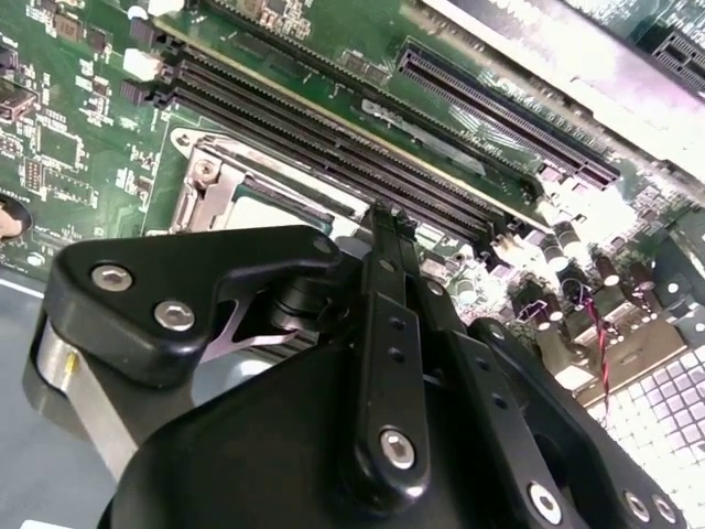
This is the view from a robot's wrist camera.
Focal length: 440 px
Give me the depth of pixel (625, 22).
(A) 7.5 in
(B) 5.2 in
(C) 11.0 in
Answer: B
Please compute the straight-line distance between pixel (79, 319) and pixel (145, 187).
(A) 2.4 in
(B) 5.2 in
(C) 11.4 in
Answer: B
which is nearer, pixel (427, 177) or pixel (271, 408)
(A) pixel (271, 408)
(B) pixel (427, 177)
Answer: A
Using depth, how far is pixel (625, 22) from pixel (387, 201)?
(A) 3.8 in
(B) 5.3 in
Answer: A
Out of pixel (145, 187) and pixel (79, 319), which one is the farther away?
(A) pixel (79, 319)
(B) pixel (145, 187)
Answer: B
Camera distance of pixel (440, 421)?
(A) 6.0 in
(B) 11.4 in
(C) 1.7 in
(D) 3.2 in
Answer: D
